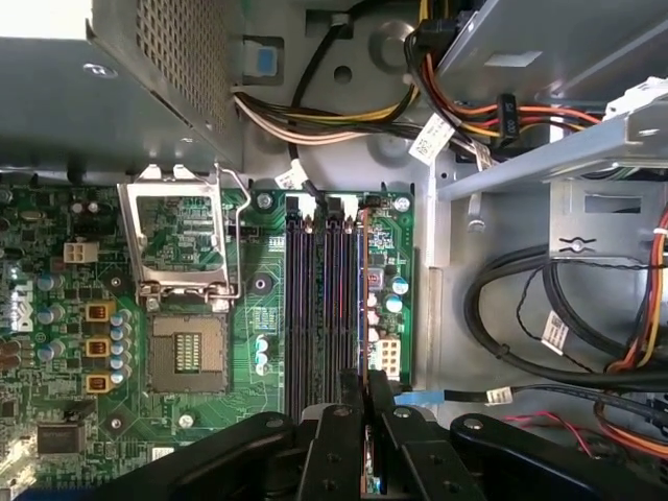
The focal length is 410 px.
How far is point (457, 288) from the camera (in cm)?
23.8
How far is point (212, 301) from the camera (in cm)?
21.5
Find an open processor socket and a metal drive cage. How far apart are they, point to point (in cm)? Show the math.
Open processor socket: pixel (187, 354), depth ≈ 21.6 cm
Metal drive cage: pixel (542, 62), depth ≈ 16.5 cm
Offset in the image plane ≈ 20.7 cm
Depth offset = 21.6 − 16.5 = 5.1 cm
Total distance = √(offset in the image plane² + depth offset²) = √(20.7² + 5.1²) = 21.3 cm
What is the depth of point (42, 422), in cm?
21.5
